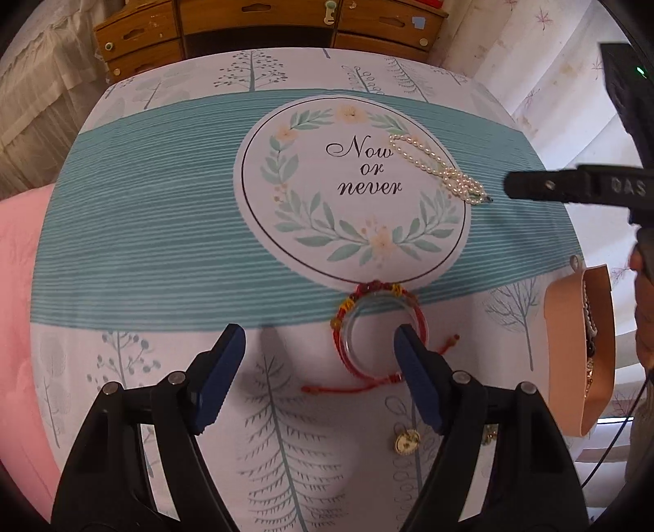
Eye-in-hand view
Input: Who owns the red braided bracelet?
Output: The photo can't show who owns it.
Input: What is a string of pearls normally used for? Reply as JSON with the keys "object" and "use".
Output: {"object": "string of pearls", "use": "worn as jewellery"}
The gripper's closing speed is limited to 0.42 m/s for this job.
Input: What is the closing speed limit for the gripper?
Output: 0.42 m/s
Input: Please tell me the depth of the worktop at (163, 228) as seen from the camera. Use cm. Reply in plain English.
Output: From the viewpoint of this photo, the worktop at (163, 228) is 15.3 centimetres away.
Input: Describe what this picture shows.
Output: A black two-fingered gripper reaches over a table with a patterned cloth, where some jewellery is laid out near an open pinkish-tan container, with wooden drawers in the background.
